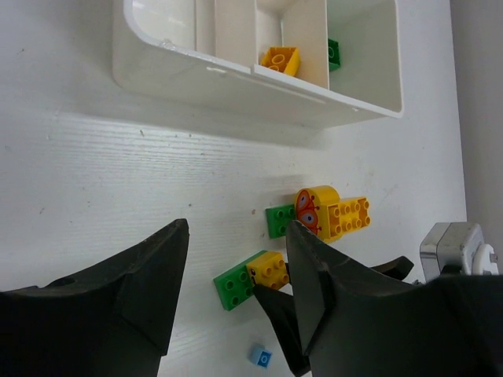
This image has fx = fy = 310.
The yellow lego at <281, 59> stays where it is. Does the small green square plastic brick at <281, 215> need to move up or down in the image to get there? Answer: up
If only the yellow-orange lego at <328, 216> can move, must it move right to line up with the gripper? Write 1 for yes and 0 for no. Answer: 0
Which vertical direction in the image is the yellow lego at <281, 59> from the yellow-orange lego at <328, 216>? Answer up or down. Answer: up
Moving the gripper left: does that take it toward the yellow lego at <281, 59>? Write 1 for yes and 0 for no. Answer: 0
